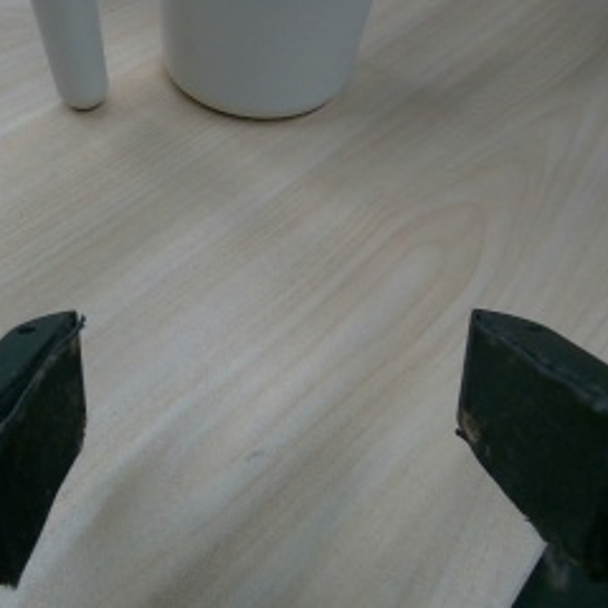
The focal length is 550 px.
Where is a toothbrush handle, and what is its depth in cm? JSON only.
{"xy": [74, 31], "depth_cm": 16.3}
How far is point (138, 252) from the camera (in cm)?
15.7
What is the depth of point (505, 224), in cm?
17.1
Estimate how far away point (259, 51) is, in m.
0.169
